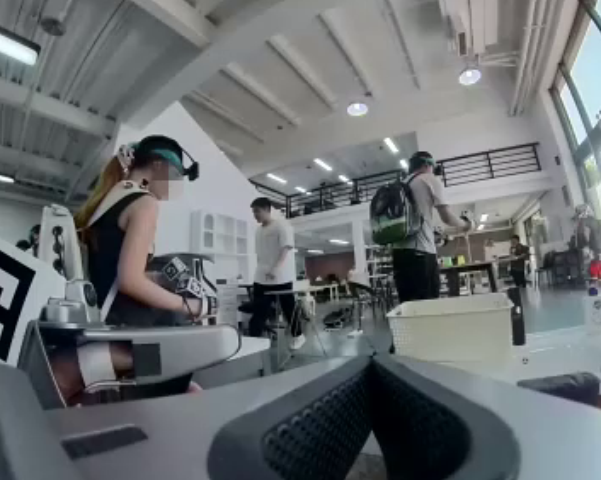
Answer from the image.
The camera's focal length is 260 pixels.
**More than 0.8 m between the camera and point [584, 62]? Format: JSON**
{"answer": true}

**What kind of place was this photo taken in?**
It is a large indoor workshop or lab with a high ceiling and an upper level with a railing.

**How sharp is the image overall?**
It is somewhat soft and grainy, with little fine detail.

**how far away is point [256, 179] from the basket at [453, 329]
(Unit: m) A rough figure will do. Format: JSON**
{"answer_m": 8.1}

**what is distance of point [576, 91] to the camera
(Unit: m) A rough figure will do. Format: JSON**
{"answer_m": 2.4}

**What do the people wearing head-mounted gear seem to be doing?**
Operating or testing wearable robot equipment

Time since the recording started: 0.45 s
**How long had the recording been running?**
0.45 s

